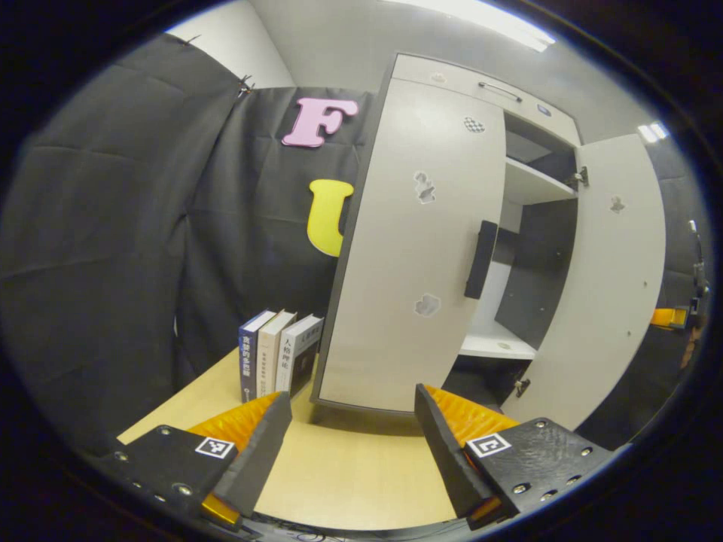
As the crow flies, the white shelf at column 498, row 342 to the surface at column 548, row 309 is 7in.
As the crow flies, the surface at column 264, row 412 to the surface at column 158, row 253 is 36in.
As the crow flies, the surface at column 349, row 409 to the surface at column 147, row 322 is 32in.
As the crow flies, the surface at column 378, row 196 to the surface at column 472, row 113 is 12in.
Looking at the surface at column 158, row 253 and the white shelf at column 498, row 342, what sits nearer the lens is the white shelf at column 498, row 342.
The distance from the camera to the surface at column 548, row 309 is 19in.
